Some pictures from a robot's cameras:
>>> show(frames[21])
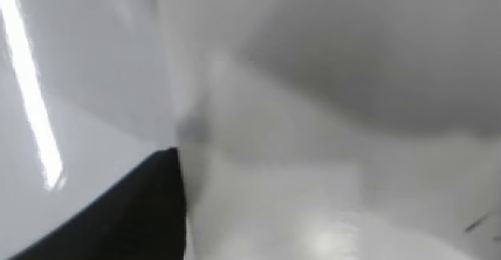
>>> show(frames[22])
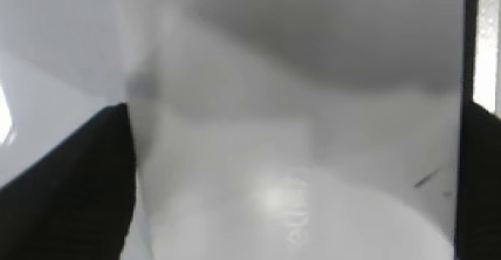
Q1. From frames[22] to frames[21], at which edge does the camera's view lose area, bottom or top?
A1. bottom

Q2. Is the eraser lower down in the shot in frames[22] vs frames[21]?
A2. no

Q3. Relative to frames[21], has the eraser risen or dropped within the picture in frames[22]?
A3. risen

